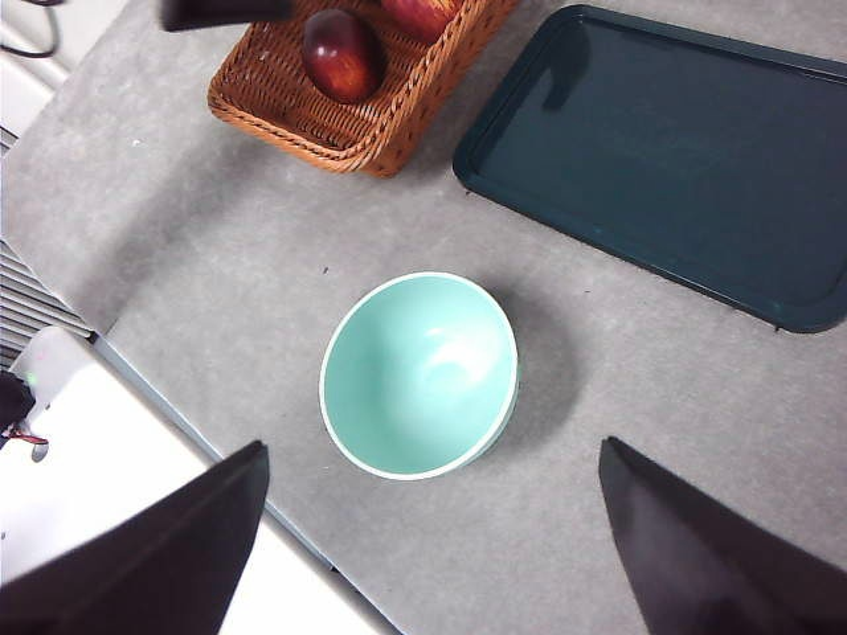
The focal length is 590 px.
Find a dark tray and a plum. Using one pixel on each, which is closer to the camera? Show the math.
Dark tray: at (662, 151), depth: about 38.1 cm
Plum: at (340, 54), depth: about 44.6 cm
Compare the depths: 38.1 < 44.6
Closer to the camera: dark tray
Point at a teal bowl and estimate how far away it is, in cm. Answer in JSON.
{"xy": [420, 375], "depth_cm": 38.5}
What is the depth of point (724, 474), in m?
0.307
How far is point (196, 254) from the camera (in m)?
0.512
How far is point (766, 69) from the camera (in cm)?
37.4
